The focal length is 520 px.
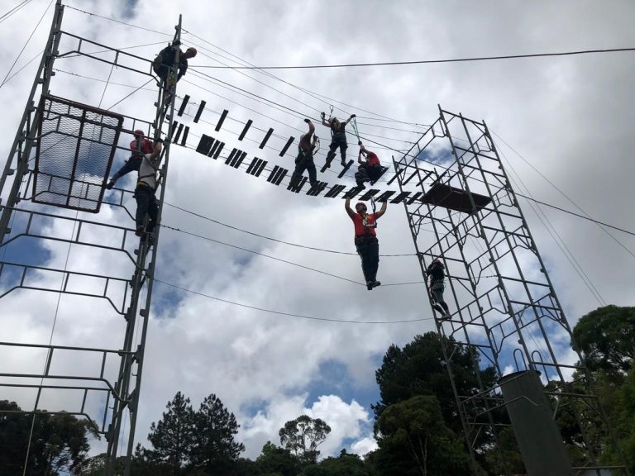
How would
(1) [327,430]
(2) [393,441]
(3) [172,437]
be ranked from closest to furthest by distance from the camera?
(2) [393,441] → (3) [172,437] → (1) [327,430]

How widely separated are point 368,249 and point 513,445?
2034 centimetres

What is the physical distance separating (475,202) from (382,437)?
17725 mm

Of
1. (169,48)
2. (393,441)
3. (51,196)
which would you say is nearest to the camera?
(51,196)

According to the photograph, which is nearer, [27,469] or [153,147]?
[153,147]

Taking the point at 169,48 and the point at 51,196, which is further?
the point at 169,48

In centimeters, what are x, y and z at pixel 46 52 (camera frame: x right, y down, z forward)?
(-356, -244, 682)

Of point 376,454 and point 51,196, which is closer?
point 51,196

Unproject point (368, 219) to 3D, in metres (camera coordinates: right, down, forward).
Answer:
(1.03, -0.38, 10.47)

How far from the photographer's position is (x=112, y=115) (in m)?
6.24

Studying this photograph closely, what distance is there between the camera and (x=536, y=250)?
1022 cm

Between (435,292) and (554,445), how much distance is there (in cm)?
438

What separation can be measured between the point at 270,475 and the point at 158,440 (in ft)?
31.3

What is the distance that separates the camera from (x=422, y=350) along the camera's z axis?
3450 centimetres

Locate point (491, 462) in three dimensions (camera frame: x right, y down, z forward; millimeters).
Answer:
(8947, 11540, 26688)

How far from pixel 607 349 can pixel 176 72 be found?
31.1 meters

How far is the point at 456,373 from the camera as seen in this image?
31078 millimetres

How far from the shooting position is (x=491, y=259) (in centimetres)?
944

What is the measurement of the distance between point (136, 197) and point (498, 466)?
1003 inches

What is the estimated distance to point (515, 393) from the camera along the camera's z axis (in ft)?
26.7

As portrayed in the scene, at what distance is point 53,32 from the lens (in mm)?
7027

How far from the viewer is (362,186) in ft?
38.0

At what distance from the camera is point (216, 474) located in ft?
128
